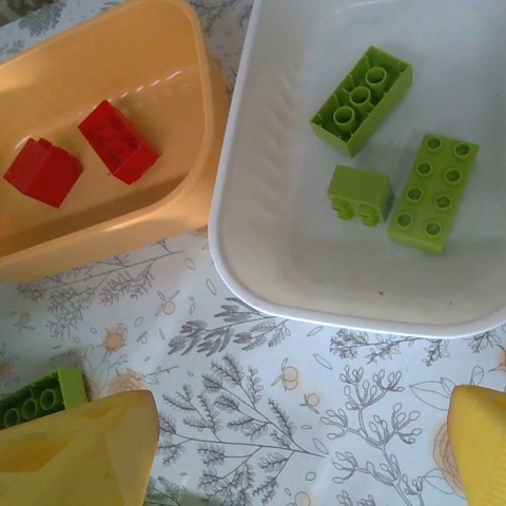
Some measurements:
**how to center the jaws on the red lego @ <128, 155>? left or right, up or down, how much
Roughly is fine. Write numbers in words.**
left one hundred twenty-four millimetres, up nine millimetres

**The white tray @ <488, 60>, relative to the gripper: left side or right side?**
right

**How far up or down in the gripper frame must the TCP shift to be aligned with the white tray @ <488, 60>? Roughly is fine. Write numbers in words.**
up seventy-three millimetres

